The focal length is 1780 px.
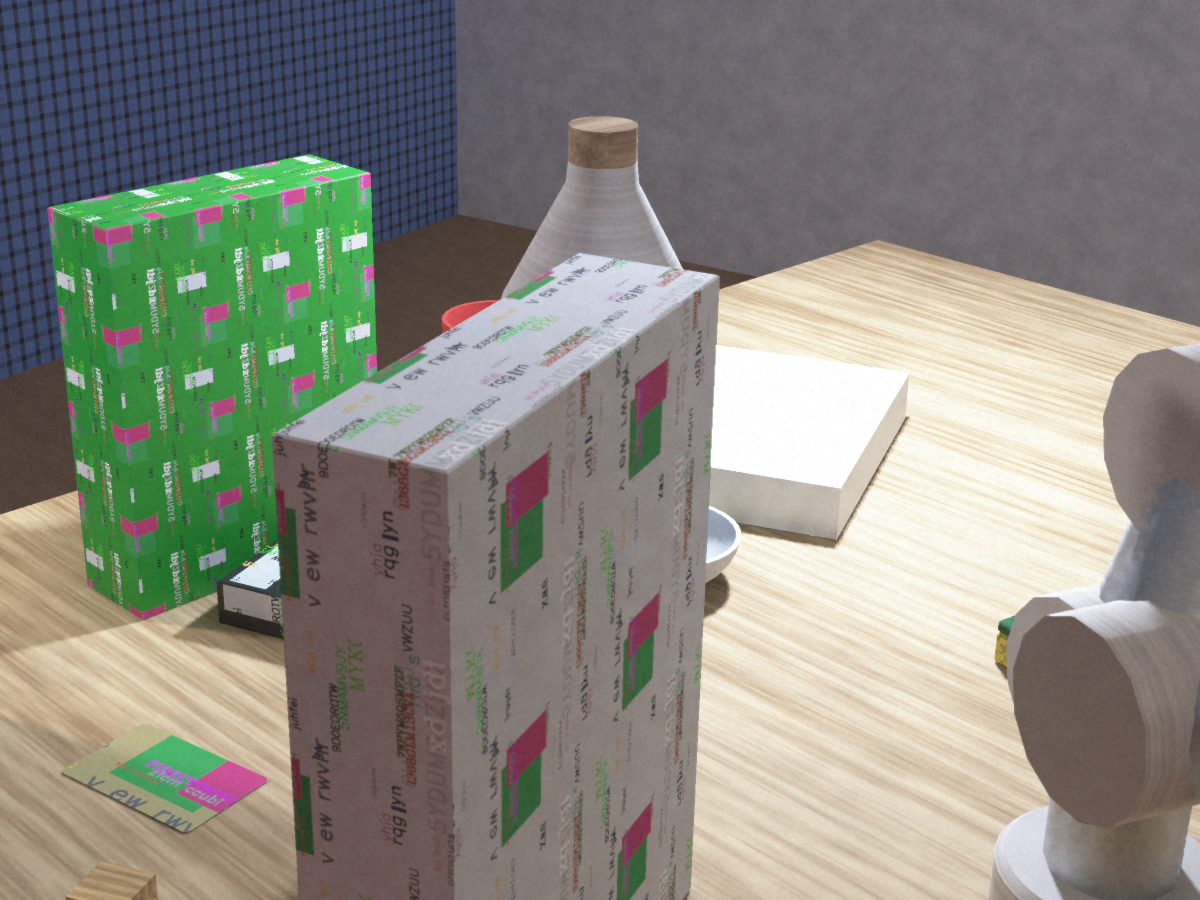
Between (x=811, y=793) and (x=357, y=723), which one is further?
(x=811, y=793)

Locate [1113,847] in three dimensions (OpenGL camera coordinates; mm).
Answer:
(206, -159, -715)

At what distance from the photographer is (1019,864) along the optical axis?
0.746 m

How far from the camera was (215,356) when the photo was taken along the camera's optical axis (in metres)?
0.977

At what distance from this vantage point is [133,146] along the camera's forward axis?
396.1 cm

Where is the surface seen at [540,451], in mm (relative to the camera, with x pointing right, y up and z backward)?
(-18, 0, -554)

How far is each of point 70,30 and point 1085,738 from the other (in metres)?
3.529

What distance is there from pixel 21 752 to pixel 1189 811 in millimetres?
542

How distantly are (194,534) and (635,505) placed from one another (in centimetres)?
43.9

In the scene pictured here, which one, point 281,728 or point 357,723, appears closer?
point 357,723

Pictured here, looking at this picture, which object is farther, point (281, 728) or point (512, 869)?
point (281, 728)

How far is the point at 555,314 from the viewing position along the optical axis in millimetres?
626

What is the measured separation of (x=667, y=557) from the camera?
67.7 cm

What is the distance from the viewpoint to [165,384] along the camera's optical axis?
0.959m

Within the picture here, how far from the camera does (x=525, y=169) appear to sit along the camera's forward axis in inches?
191.04

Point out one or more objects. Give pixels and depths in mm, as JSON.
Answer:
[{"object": "card", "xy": [165, 777], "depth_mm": 853}]

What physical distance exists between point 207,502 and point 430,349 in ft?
1.470

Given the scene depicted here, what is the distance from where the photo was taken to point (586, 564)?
1.985ft
